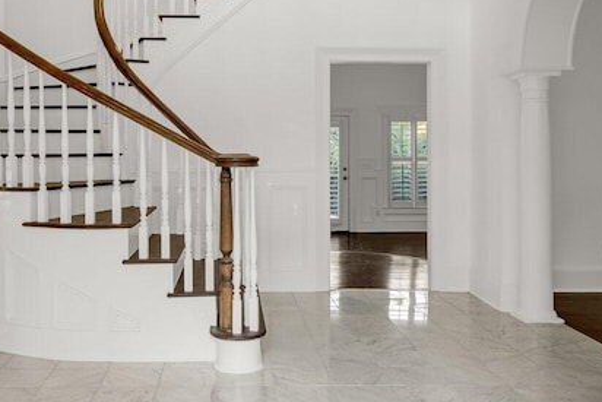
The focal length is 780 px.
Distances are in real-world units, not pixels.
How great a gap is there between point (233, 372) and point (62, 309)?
1046 millimetres

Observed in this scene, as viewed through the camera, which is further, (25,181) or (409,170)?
(409,170)

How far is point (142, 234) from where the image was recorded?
465 centimetres

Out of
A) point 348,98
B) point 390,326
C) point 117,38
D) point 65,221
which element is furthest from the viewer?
point 348,98

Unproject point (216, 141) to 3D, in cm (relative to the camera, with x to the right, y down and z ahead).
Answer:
(-71, -50, 640)

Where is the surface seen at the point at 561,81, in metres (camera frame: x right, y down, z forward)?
(2.18, -1.02, 6.73)

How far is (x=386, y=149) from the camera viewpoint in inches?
469

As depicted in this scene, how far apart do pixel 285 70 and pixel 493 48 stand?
64.7 inches

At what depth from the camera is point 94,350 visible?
14.2 ft

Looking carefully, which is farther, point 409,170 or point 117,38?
point 409,170

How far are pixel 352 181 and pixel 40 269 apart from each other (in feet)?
26.2

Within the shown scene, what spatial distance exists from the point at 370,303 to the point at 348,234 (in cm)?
543

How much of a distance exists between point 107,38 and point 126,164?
3.18ft

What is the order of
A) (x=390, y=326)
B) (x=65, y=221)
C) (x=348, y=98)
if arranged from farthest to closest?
(x=348, y=98) > (x=390, y=326) > (x=65, y=221)

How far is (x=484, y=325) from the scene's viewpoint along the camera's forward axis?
5.42 m

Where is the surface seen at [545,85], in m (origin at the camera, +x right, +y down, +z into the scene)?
(1.69, -0.81, 5.57)

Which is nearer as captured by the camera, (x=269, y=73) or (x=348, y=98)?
(x=269, y=73)

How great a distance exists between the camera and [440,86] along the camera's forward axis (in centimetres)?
657

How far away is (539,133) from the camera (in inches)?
222

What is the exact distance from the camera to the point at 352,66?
38.4 ft

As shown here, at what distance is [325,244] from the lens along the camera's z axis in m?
6.57

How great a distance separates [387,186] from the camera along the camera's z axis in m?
12.0

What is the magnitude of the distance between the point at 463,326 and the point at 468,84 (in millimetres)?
2188
